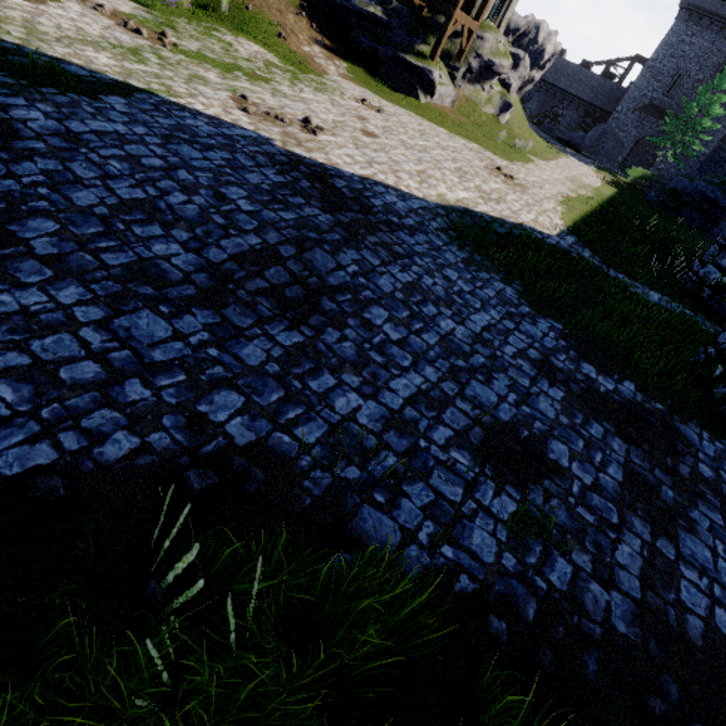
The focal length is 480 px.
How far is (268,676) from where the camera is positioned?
2.52m

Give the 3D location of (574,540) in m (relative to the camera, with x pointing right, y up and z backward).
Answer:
(2.02, -1.70, -4.65)

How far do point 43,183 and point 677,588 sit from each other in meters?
7.83

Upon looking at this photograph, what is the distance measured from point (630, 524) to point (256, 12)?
21757 mm

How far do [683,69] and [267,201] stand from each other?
187ft

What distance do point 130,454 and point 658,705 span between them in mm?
4231

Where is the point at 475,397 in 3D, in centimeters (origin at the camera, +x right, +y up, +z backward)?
(136, -42, -585)

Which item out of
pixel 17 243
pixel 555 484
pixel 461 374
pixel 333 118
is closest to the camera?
pixel 17 243

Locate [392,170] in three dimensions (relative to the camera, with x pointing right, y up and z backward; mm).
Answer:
(665, 4532, -11138)

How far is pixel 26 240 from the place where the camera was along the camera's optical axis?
4.51 metres

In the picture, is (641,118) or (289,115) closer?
(289,115)

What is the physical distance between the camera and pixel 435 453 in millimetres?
4794

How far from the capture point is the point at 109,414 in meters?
3.50

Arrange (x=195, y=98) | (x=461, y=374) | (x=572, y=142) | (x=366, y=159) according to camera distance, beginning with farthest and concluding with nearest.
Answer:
(x=572, y=142)
(x=366, y=159)
(x=195, y=98)
(x=461, y=374)

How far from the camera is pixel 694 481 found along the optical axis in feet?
21.4

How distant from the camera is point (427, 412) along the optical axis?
5.25m

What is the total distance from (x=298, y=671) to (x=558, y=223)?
14.8 meters

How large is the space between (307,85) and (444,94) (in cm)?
1079

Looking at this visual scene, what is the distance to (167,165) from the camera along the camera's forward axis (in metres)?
6.44

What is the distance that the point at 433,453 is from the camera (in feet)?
15.7

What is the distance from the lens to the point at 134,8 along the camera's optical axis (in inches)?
529

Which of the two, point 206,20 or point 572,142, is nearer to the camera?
point 206,20

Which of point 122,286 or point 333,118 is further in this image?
point 333,118
